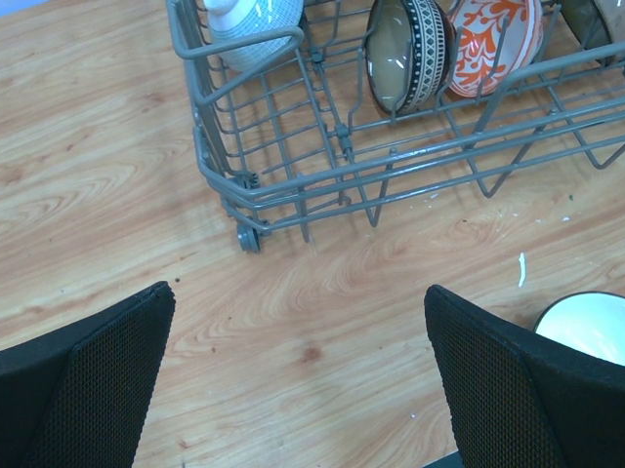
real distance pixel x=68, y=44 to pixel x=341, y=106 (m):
0.37
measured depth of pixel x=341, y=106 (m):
0.48
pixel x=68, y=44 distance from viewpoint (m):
0.54
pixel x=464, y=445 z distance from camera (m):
0.12
